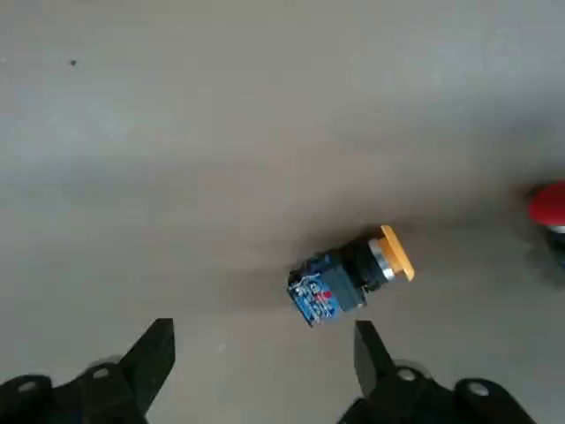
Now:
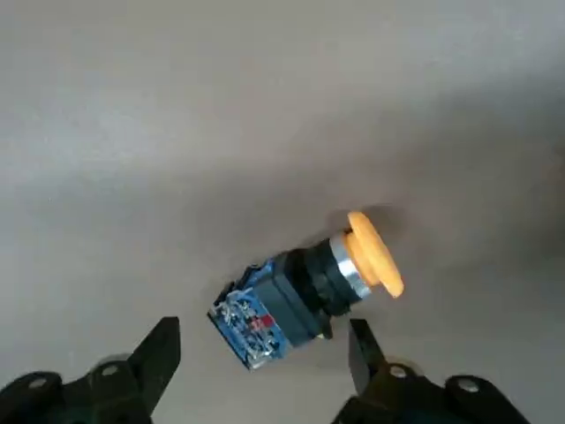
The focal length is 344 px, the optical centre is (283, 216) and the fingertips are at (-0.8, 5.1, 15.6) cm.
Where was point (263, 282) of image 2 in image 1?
[327, 270]
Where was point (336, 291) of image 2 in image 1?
[373, 276]
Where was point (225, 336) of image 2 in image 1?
[298, 305]
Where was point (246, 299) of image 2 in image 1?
[315, 280]
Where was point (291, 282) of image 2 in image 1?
[346, 270]
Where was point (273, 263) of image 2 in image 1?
[329, 257]
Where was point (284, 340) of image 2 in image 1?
[338, 307]
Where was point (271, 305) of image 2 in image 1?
[331, 285]
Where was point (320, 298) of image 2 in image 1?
[363, 280]
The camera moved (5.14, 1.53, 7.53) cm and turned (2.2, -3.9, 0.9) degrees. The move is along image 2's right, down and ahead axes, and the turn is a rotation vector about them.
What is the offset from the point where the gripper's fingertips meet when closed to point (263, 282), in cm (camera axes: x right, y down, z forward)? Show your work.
In image 1: (327, 270)
Lens distortion: small
With the camera's turn undone = (327, 270) rotated by (-2.2, 3.9, -0.9) degrees = (352, 283)
Shift in x = 352 - 263 = 89 px
Pixels from centre = 352 - 283 = 69 px
Depth = (focal length × move right - pixels from centre × move ahead) / shift = (344 × 5.14 - 69 × 7.53) / 89 = (1768.16 - 519.57) / 89 = 1248.59 / 89 = 14.0 cm
Right of the camera = (x - centre x) × depth / focal length = (263 - 283) × 14.0 / 344 = -0.8 cm
Down from the camera = (y - centre y) × depth / focal length = (282 - 216) × 14.0 / 344 = 2.7 cm
Offset = (right, down, depth) - fingertips = (-0.8, 2.7, 14.0) - (-0.8, 5.1, 15.6) = (0.0, -2.4, -1.6) cm
Is that point where the fingertips would close? no
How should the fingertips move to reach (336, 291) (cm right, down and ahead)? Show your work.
In image 1: (373, 276)
Lens distortion: small
With the camera's turn undone = (373, 276) rotated by (-2.2, 3.9, -0.9) degrees = (400, 289)
Shift in x = 400 - 336 = 64 px
Pixels from centre = 400 - 283 = 117 px
Depth = (focal length × move right - pixels from centre × move ahead) / shift = (344 × 5.14 - 117 × 7.53) / 64 = (1768.16 - 881.01) / 64 = 887.15 / 64 = 13.9 cm
Right of the camera = (x - centre x) × depth / focal length = (336 - 283) × 13.9 / 344 = 2.1 cm
Down from the camera = (y - centre y) × depth / focal length = (291 - 216) × 13.9 / 344 = 3.0 cm
Offset = (right, down, depth) - fingertips = (2.1, 3.0, 13.9) - (-0.8, 5.1, 15.6) = (2.9, -2.1, -1.7) cm
Is that point where the fingertips would close? no
